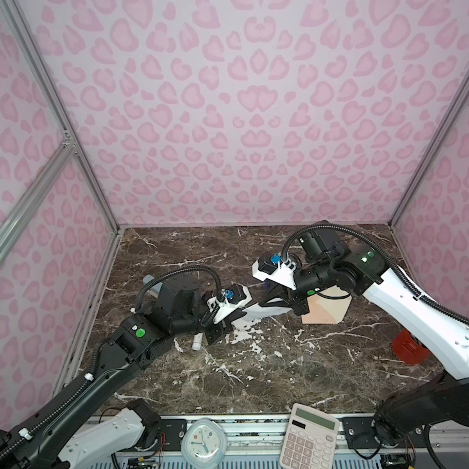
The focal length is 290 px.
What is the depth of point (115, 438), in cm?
56.5
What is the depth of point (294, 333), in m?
0.929
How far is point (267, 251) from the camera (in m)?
1.145
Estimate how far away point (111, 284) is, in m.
1.052
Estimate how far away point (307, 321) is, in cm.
95.0
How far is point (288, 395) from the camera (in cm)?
81.0
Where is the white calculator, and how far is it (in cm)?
(308, 431), 73.2 cm
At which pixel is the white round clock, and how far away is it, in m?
(204, 443), 0.709 m
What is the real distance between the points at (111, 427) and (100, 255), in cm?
75.5
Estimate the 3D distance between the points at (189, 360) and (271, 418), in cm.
27.9
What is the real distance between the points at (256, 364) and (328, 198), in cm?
69.7
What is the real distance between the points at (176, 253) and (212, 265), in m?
0.160
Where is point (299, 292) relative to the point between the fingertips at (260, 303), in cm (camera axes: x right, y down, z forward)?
7.3, -3.7, -7.2
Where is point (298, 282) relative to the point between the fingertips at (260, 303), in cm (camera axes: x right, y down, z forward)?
7.2, -5.7, -7.3
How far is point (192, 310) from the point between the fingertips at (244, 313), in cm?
15.0
